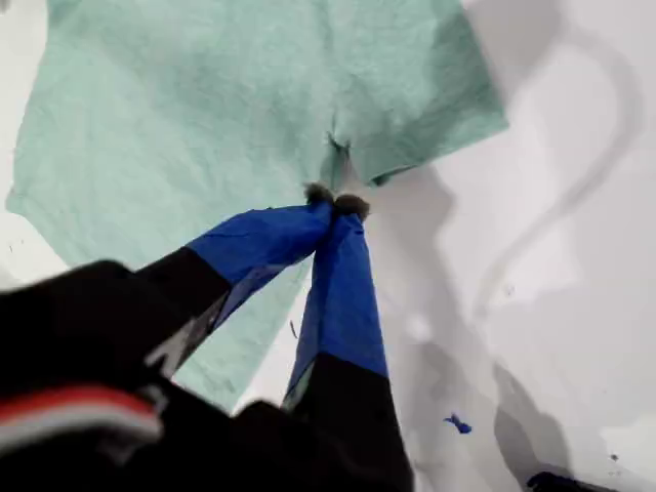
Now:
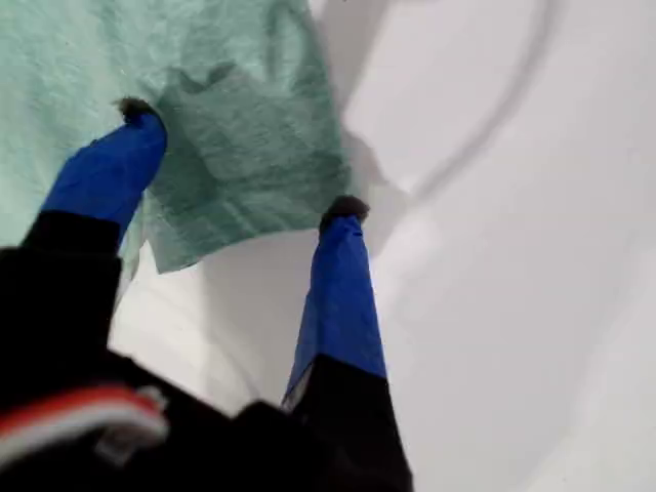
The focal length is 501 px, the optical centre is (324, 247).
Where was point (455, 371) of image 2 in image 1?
[625, 281]
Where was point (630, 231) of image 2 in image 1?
out of view
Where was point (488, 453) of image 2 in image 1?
out of view
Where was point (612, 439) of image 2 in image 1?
out of view
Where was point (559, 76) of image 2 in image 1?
out of view
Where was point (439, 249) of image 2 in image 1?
[594, 159]
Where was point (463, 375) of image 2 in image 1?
[633, 285]
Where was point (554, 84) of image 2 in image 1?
out of view
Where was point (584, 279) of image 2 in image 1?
out of view
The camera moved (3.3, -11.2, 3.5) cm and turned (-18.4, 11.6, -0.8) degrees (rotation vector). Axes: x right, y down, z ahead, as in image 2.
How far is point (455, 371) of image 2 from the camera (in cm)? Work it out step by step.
In image 1: (625, 281)
Lens distortion: small
Corrected for the turn = (625, 281) rotated by (18.4, -11.6, 0.8) degrees = (507, 125)
Disparity in y = 125 − 371 = -246 px
Pixels from centre = 125 − 247 = -122 px
Depth = (focal length × move down − pixels from centre × move ahead) / disparity = (501 × (-11.2) − (-122) × 3.5) / (-246) = (-5611.2 − (-427)) / (-246) = -5184.2 / (-246) = 21.1 cm
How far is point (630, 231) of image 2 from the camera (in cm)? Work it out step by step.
In image 1: out of view, so can't triangulate
Depth by eye ≈ 17.1 cm
